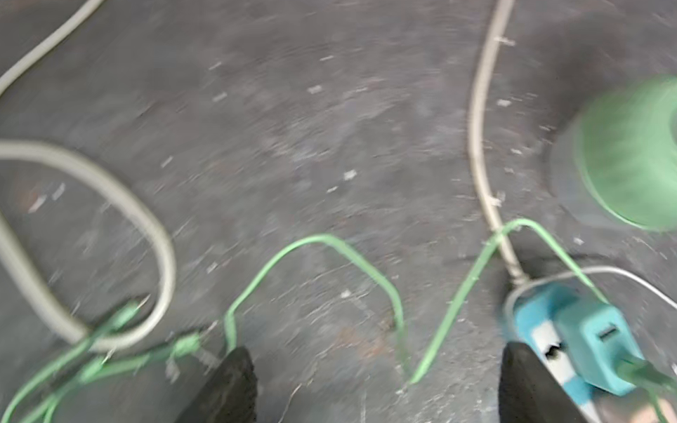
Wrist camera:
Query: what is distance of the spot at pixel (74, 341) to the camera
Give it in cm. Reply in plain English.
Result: I'd estimate 33.6cm.
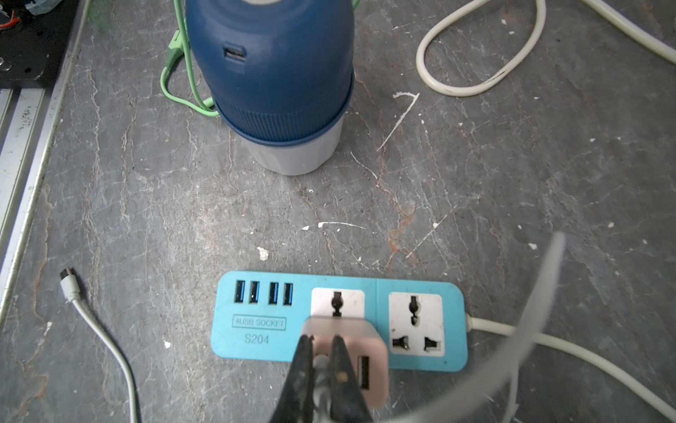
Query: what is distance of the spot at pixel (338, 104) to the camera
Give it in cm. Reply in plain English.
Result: I'd estimate 14.1cm.
